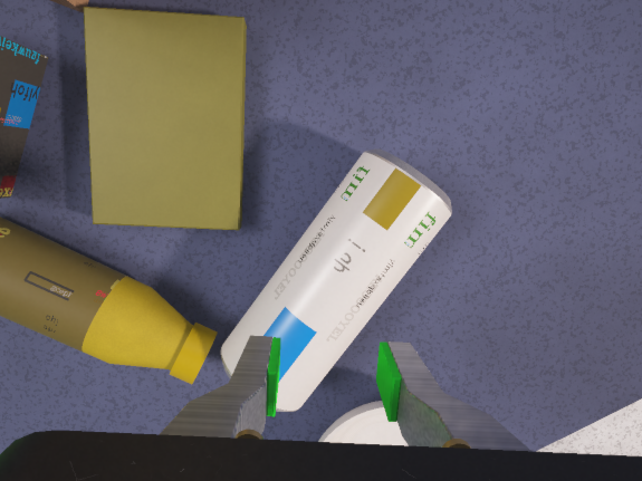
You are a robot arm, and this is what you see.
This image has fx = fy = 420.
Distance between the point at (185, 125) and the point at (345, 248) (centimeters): 10.2
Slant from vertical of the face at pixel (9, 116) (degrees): 0
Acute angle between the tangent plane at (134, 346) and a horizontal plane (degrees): 18
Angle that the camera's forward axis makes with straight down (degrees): 11
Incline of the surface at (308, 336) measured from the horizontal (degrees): 0
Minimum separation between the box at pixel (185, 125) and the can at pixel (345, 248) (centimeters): 2.9
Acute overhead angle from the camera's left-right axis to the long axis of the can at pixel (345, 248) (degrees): 54
